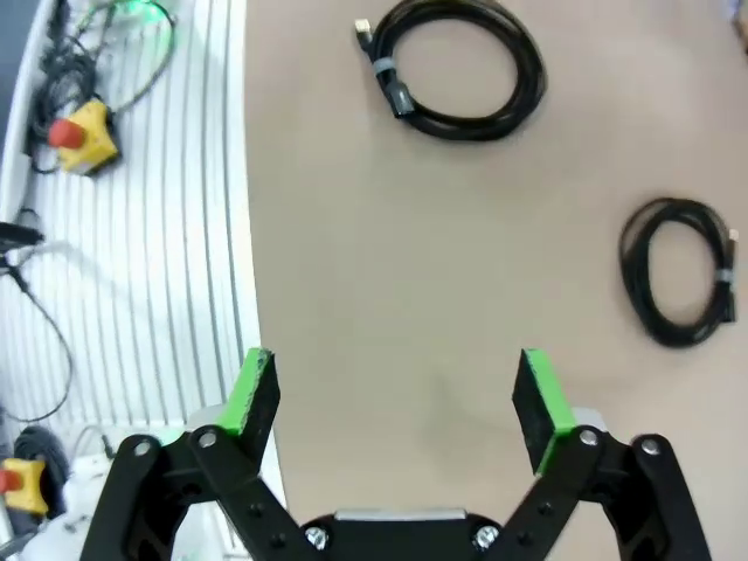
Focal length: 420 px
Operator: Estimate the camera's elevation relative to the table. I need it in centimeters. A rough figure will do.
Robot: ~33 centimetres
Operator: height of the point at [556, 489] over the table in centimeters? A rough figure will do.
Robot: ~25 centimetres
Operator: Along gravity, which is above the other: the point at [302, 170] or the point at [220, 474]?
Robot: the point at [220, 474]
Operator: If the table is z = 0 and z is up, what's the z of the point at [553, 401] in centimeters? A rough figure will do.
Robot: ~22 centimetres
